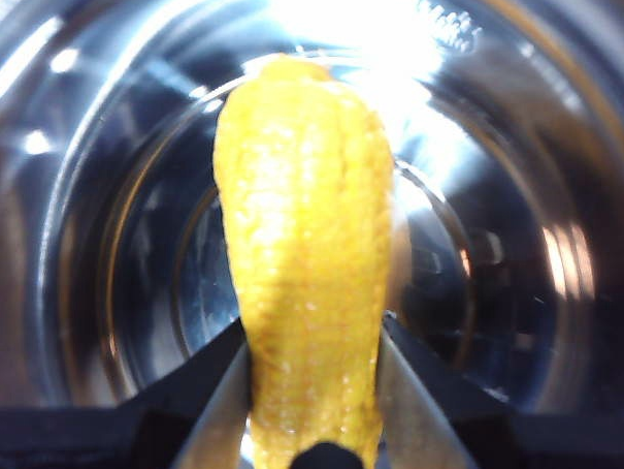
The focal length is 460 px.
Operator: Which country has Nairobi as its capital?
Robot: Nairobi is the capital of Kenya.
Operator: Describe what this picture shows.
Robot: A gripper holds a yellow ear of corn in front of the shiny, rounded inside of a metal container.
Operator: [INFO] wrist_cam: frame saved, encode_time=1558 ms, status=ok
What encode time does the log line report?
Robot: 1558 ms
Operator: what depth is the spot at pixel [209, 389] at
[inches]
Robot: 3.3 inches
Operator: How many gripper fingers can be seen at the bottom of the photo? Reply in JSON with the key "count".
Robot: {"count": 2}
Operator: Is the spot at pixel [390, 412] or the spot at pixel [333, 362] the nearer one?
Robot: The spot at pixel [390, 412]
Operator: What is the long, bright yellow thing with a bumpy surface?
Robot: It looks like an ear of corn, possibly a toy one.
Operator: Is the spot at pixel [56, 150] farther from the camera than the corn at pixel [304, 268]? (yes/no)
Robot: Yes
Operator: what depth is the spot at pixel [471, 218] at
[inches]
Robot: 6.5 inches
